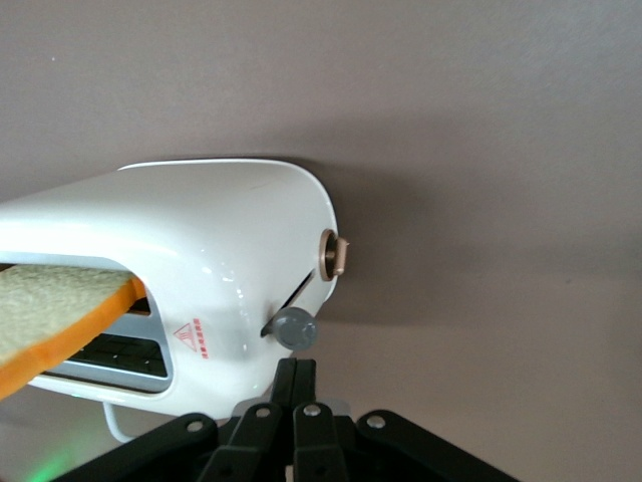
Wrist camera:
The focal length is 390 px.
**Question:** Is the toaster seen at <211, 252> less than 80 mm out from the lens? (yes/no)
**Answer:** No.

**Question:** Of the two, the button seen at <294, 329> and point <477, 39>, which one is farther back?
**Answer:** Point <477, 39>.

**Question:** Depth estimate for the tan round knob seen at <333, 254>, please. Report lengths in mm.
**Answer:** 287 mm.

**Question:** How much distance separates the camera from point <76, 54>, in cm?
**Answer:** 34.0 cm.

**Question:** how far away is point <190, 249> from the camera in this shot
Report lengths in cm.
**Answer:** 18.1 cm.

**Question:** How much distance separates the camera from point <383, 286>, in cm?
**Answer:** 33.2 cm.

